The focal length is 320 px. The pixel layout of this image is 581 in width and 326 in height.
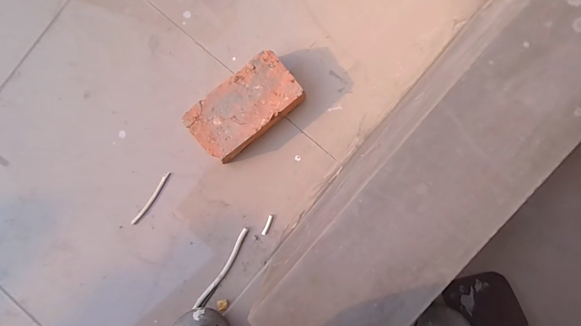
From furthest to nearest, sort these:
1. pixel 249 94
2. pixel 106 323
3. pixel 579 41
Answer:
pixel 106 323 → pixel 249 94 → pixel 579 41

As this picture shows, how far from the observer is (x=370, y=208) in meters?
0.33

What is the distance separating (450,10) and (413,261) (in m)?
0.45

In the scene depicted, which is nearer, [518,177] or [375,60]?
[518,177]

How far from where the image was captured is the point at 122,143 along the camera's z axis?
1.925 ft

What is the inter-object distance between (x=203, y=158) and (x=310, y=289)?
0.33 m

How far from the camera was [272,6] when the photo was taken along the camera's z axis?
577mm

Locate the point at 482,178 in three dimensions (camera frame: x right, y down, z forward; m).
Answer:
(0.193, 0.015, 0.319)

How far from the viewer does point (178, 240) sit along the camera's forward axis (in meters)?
0.57

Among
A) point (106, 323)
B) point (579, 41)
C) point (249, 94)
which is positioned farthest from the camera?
point (106, 323)

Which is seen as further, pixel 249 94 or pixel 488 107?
pixel 249 94

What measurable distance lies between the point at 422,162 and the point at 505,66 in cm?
12.4

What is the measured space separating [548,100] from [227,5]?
512 millimetres

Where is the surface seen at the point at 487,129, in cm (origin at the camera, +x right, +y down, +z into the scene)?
(19.8, -3.4, 31.8)

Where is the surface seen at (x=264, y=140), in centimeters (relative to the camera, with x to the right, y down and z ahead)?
(-4.5, -4.1, 56.2)

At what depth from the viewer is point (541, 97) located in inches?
12.42

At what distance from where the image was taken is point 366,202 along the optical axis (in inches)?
12.86

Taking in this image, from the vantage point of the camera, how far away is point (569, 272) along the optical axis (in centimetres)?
51.4

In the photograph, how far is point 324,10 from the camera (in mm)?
566

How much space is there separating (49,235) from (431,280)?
634 mm

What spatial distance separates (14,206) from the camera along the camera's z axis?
1.849 feet

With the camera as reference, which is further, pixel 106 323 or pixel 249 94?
pixel 106 323

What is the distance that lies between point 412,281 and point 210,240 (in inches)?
14.17
